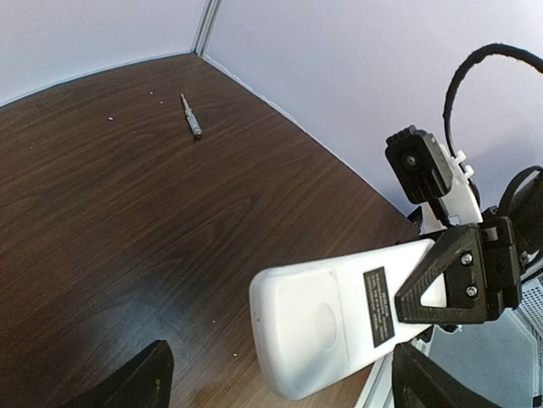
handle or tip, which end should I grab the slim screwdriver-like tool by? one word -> Handle
right shift needed to reach the white remote control at 322,327? Answer yes or no. -> Yes.
State the up/down offset of the white remote control at 322,327 from the gripper's pointing line in the gripper frame. (in mm) -> up 2
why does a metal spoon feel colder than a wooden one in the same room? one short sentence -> Metal conducts heat away from your hand faster than wood does.
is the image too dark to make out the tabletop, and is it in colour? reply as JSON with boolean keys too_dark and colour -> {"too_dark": false, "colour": true}
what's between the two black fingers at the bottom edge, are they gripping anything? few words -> Nothing, they're open and empty
